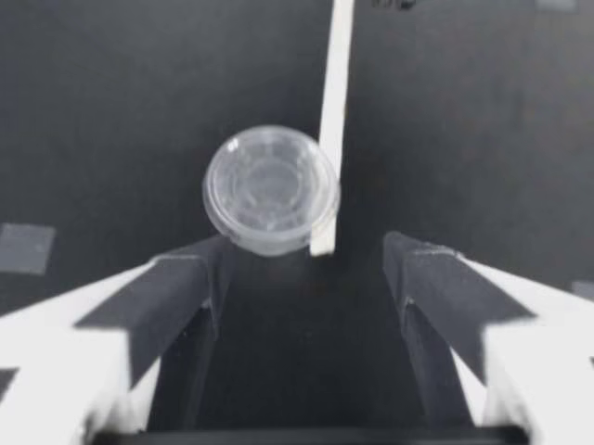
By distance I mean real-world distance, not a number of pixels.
The estimated distance from pixel column 133, row 98 to pixel column 73, row 75 is 2.8cm.
Pixel column 148, row 103 lies at roughly 24.4cm from the camera.
Pixel column 305, row 423 and pixel column 148, row 103 are 14.1cm apart.
Out of pixel column 133, row 98 and pixel column 305, row 423, the one further from the camera is pixel column 133, row 98.
Ranking pixel column 450, row 369 and pixel column 394, row 423 by depth, the farther comes out as pixel column 394, row 423.
The camera is separated from pixel column 138, row 193 by 22.6cm.
Along the camera's viewing axis, pixel column 73, row 75 is 24.7cm out.
